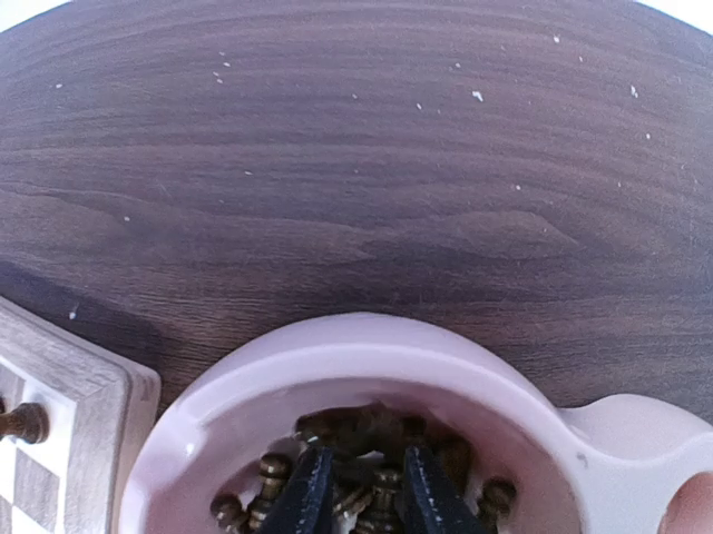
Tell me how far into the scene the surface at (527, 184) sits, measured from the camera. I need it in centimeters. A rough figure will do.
16

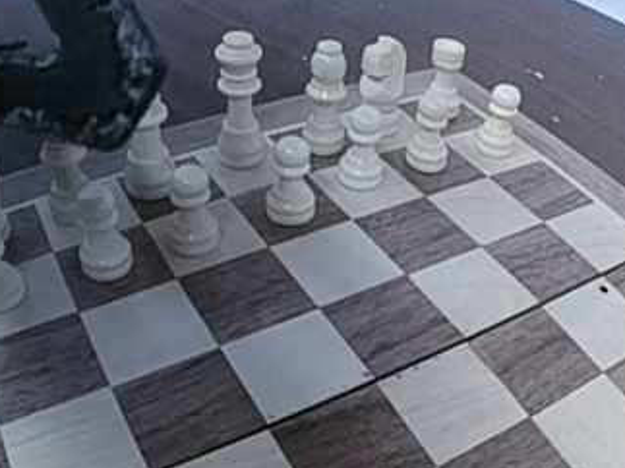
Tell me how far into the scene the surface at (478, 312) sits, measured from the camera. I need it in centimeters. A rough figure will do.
19

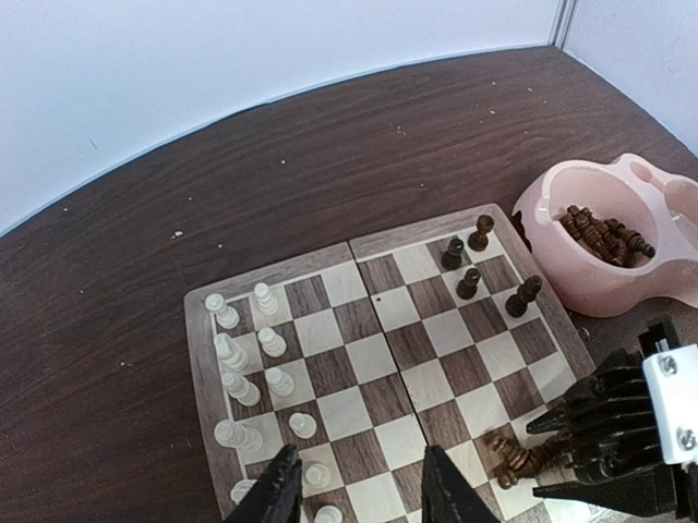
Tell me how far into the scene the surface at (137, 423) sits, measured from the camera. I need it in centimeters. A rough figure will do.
24

